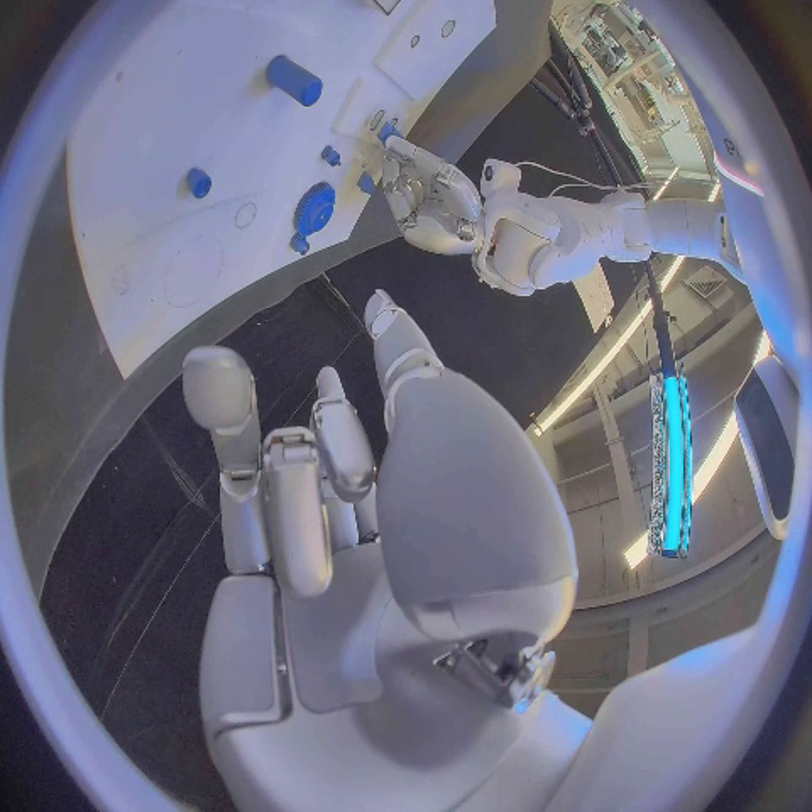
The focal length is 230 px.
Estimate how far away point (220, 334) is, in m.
0.242
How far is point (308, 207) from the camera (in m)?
0.210
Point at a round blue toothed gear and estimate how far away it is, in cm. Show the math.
Position in the image: (317, 203)
Edge pixels: (303, 233), (328, 183)
Size in pixels = √((328 - 303)² + (233 - 183)²) = 56 px
Physical size ≈ 5.7 cm
Depth = focal length × physical size / size in pixels = 230 × 5.7 / 56 = 23.4 cm
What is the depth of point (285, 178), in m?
0.161
